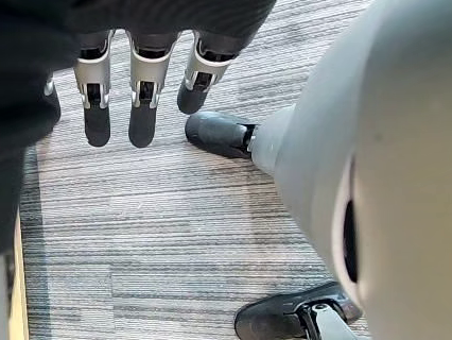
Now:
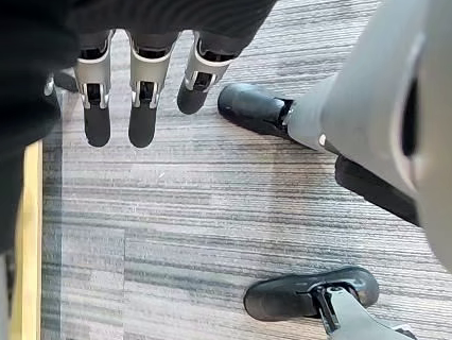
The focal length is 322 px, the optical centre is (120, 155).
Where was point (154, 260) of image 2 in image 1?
[142, 294]
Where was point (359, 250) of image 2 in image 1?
hidden
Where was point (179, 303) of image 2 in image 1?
[172, 335]
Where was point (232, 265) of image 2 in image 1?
[219, 290]
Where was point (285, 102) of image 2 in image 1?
[248, 127]
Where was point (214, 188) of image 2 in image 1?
[192, 215]
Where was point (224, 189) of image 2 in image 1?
[202, 215]
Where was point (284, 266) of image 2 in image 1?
[270, 286]
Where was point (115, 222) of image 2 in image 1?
[99, 258]
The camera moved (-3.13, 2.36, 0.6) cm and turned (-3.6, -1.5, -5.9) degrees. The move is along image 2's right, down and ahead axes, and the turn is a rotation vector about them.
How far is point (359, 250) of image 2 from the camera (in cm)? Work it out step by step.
In image 1: hidden, so can't triangulate
Depth by eye: about 47.3 cm
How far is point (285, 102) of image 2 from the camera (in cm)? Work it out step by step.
In image 1: (248, 127)
Lens distortion: small
Without the rotation = (248, 127) rotated by (3.6, 1.5, 5.9) degrees = (262, 120)
Parallax in x = 262 - 285 = -23 px
Pixels from centre = 262 - 120 = 142 px
Depth = (focal length * move right - pixels from centre * move ahead) / parallax = (322 * (-3.13) - 142 * 0.6) / (-23) = (-1007.86 - 85.2) / (-23) = -1093.06 / (-23) = 47.5 cm
